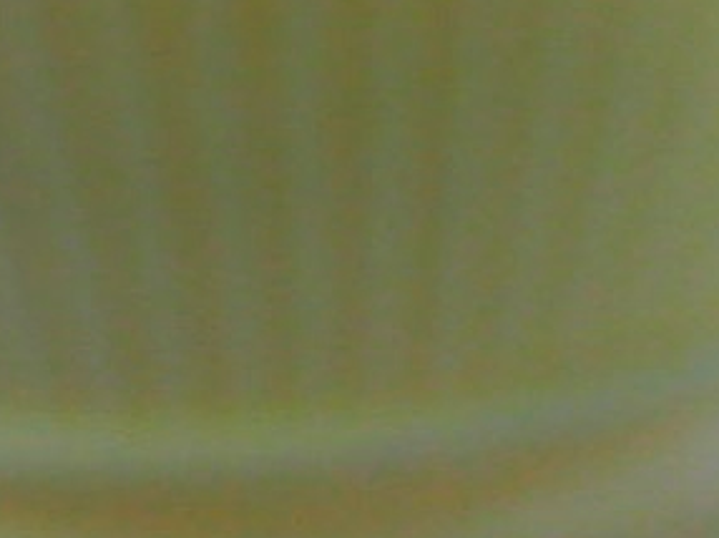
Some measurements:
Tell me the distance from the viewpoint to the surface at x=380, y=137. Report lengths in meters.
Depth: 0.129 m.

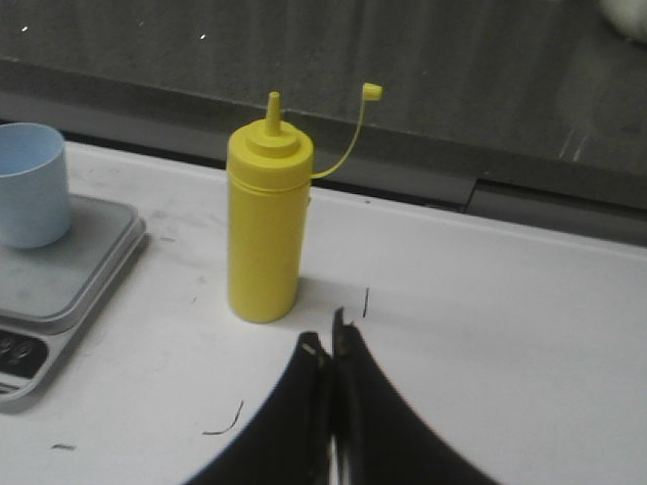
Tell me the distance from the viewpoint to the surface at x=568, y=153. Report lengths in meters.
Depth: 0.539 m.

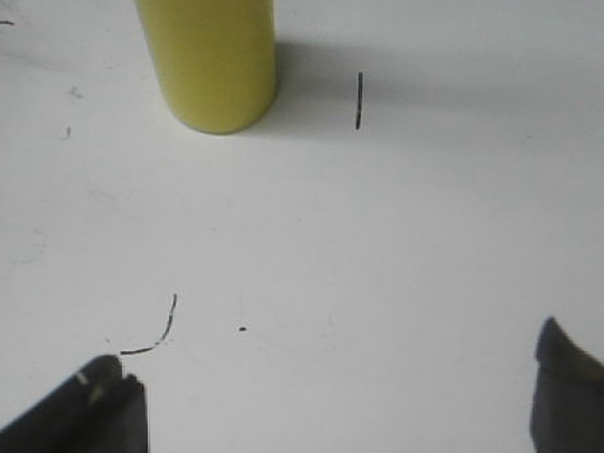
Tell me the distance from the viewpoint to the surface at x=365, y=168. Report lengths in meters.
Depth: 0.353 m.

